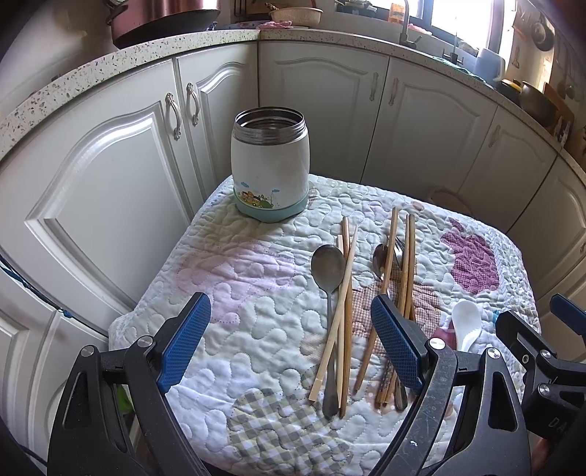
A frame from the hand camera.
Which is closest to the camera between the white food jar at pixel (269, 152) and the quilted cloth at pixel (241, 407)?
the quilted cloth
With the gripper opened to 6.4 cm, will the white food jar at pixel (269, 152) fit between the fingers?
nope
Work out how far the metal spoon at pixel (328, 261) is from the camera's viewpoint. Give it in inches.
9.8 in
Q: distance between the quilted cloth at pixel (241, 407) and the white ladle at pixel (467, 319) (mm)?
275 mm
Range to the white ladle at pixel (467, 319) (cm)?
20.6 cm
